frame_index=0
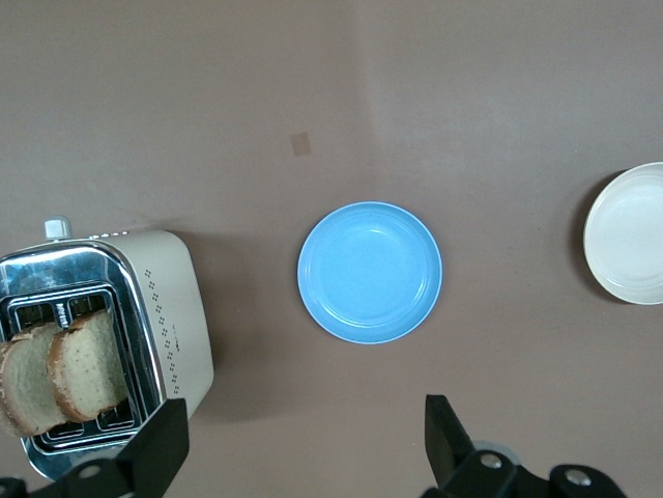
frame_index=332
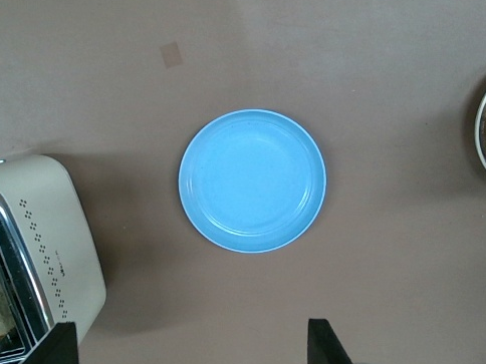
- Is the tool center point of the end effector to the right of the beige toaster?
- Yes
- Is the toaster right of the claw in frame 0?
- No
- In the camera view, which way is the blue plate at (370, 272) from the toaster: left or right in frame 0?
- Right
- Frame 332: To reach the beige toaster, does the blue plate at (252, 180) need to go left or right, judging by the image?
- Left
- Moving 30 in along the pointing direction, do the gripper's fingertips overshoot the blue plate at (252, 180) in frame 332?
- Yes
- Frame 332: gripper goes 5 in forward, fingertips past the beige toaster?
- No
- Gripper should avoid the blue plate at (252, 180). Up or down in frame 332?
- Down
